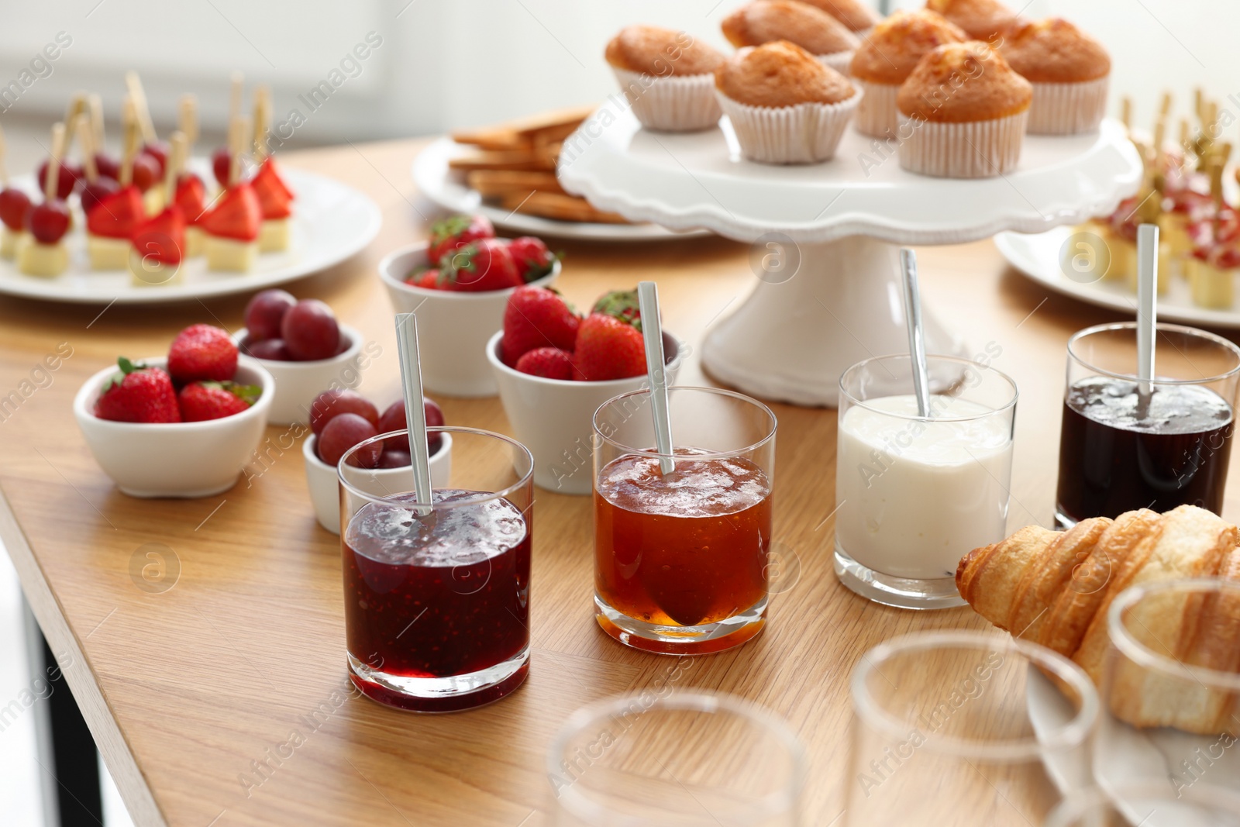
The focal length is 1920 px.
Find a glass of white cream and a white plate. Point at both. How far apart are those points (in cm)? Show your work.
Glass of white cream: pixel (921, 475), depth ≈ 77.8 cm
White plate: pixel (520, 222), depth ≈ 117.9 cm
Gap across the image ≈ 23.2 cm
Depth gap = 117.9 − 77.8 = 40.1 cm
Distance = √(gap across the image² + depth gap²) = √(23.2² + 40.1²) = 46.3 cm
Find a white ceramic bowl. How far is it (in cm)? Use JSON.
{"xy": [175, 440], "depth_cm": 85.7}
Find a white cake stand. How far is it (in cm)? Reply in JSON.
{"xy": [831, 231], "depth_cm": 87.5}
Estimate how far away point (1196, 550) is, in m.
0.697
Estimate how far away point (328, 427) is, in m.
0.841
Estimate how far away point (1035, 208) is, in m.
0.887
